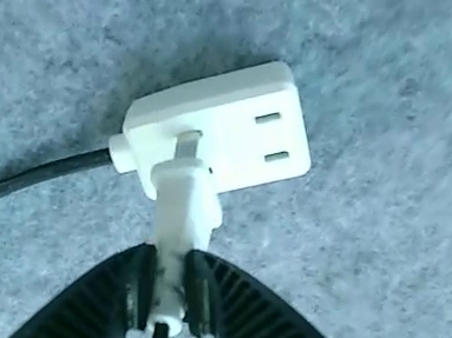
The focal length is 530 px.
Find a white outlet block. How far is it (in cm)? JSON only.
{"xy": [244, 111], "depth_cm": 13.3}
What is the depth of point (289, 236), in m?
0.160
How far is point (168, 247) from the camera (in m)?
0.121
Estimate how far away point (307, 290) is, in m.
0.170
